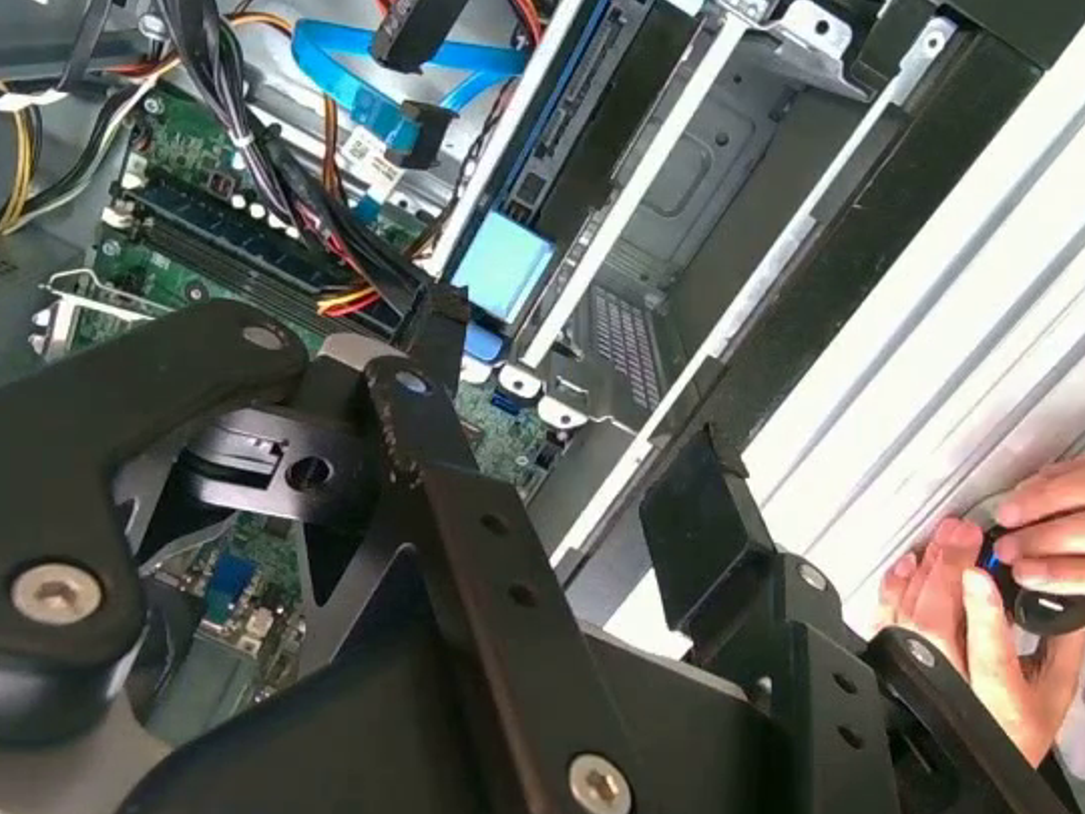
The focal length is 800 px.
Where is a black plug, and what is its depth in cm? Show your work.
Location: (418, 21)
Edges: (394, 4), (448, 32)
Apparent size = √((448 − 394)² + (32 − 4)²) = 61 px
Actual size ≈ 1.4 cm
Depth = focal length × actual size / apparent size = 800 × 1.4 / 61 = 18.4 cm
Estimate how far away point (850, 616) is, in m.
0.473
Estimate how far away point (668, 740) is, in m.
0.079
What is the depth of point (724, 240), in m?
0.331
